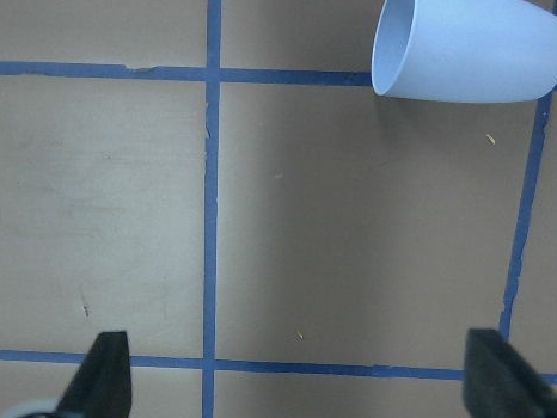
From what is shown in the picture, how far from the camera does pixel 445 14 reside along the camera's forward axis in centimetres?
32.3

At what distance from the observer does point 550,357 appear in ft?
1.527

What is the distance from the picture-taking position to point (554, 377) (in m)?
0.471

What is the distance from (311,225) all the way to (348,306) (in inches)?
2.96

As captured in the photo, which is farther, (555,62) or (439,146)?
(439,146)

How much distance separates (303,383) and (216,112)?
0.236 metres

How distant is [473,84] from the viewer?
13.55 inches

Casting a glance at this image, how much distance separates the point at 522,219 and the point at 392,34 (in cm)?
17.5

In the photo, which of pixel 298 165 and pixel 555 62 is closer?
pixel 555 62

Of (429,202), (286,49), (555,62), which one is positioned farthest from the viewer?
(429,202)

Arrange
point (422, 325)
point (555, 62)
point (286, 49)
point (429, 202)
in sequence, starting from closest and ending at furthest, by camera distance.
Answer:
1. point (555, 62)
2. point (286, 49)
3. point (429, 202)
4. point (422, 325)

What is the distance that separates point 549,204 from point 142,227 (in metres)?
0.311

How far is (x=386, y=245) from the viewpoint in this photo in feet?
1.441

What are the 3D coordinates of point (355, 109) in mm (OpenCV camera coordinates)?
(56, -73, 411)

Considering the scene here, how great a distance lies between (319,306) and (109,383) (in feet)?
1.114

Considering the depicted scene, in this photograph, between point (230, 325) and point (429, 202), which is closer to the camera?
point (429, 202)

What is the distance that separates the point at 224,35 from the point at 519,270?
289mm

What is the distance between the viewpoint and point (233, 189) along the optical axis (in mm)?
427

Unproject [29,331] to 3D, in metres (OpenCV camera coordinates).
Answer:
(-0.208, 0.102, 0.459)

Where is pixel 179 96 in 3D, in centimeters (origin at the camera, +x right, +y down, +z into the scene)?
(-7.2, -8.3, 40.7)

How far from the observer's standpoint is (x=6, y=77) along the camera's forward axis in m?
0.403

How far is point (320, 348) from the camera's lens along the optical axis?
46.3cm

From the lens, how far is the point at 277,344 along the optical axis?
463 mm
